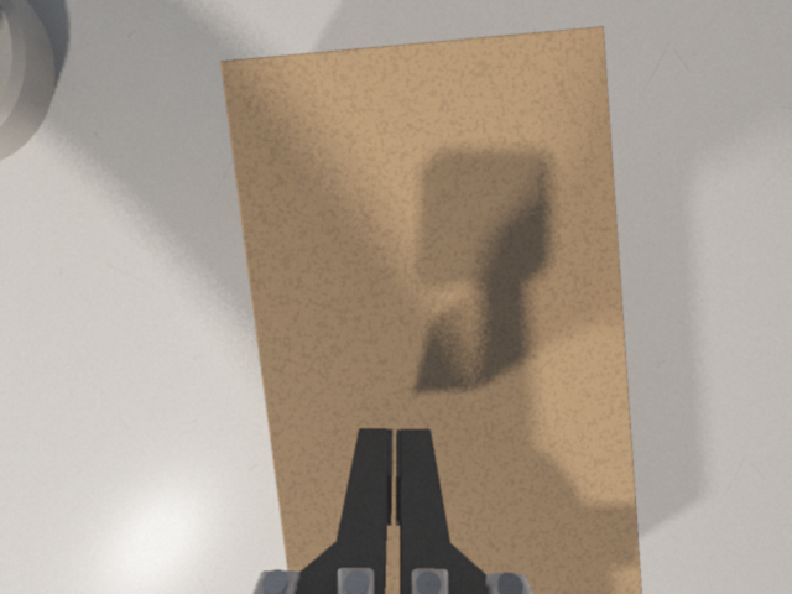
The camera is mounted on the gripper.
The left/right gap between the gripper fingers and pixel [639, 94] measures eleven centimetres to the right.
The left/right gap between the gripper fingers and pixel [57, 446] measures sixteen centimetres to the left.
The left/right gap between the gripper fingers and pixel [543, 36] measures five centimetres to the right.
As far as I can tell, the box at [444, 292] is fifteen centimetres from the camera.
